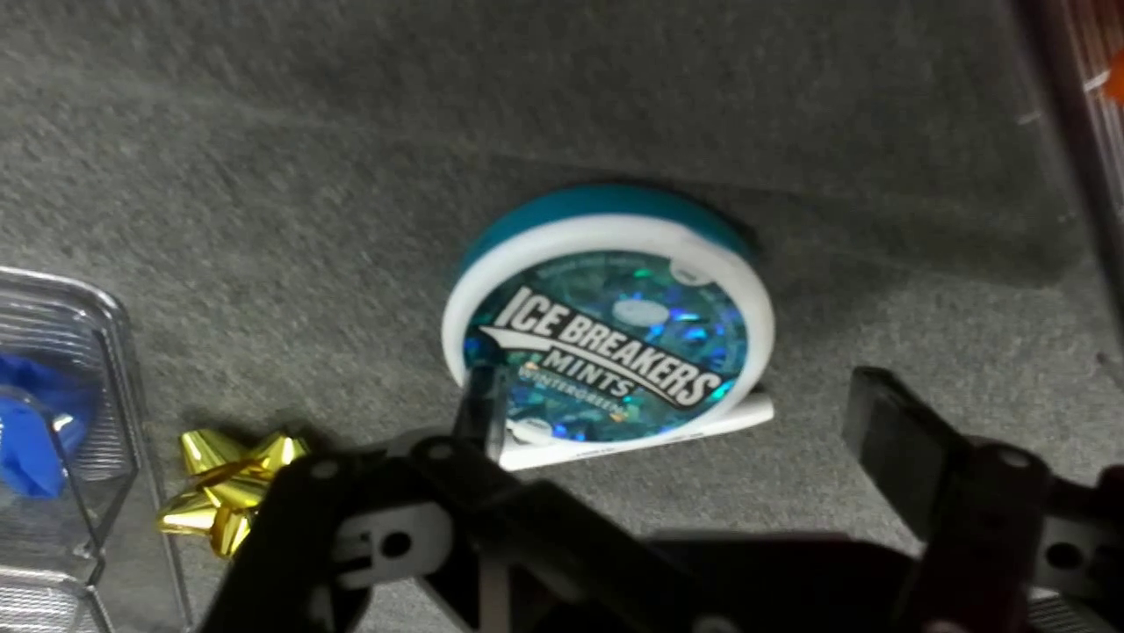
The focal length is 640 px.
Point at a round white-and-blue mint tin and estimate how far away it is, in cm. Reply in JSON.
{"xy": [606, 298], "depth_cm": 14.5}
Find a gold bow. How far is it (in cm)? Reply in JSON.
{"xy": [237, 496], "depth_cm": 19.4}
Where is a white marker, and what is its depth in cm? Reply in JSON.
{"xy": [632, 446], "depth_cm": 19.5}
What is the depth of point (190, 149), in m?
0.135
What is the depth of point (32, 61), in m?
0.121
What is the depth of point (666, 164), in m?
0.139
